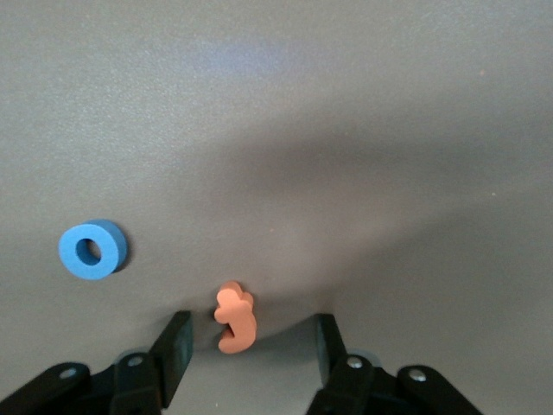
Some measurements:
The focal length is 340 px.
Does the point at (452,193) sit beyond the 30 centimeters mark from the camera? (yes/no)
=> no
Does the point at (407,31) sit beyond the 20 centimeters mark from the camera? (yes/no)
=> no
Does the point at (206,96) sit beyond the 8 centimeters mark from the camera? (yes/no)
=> yes
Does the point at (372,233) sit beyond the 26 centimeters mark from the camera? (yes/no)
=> no
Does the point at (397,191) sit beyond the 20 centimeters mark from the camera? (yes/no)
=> no
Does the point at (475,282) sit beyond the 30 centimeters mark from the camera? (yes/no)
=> no
